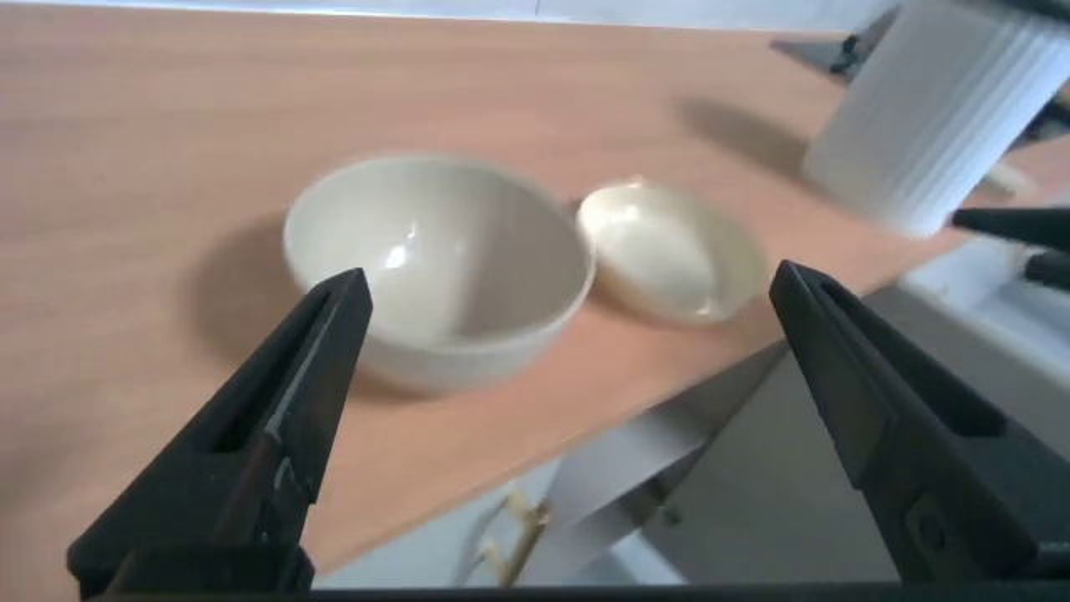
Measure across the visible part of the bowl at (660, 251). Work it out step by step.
Real span ≈ 13.6 cm
Endpoints: (579, 211), (753, 298)
Span in the image = √((753 − 579)² + (298 − 211)²) = 195 px
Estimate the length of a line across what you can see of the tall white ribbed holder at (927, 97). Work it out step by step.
Real span ≈ 14.5 cm
Endpoints: (870, 59), (1005, 150)
Span in the image = √((1005 − 870)² + (150 − 59)²) = 163 px
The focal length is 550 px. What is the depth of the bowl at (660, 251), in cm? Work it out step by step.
Depth = focal length × real span ÷ span in the image = 550 × 13.6 ÷ 195 = 38.4 cm
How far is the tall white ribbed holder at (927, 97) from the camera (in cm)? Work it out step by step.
Depth = focal length × real span ÷ span in the image = 550 × 14.5 ÷ 163 = 48.9 cm
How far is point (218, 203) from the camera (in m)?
0.34
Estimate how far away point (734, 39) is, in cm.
103.5
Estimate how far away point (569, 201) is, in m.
0.45
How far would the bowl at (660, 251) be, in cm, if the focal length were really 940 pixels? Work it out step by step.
Depth = focal length × real span ÷ span in the image = 940 × 13.6 ÷ 195 = 65.6 cm
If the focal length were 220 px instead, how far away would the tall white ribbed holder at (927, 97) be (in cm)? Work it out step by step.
Depth = focal length × real span ÷ span in the image = 220 × 14.5 ÷ 163 = 19.6 cm
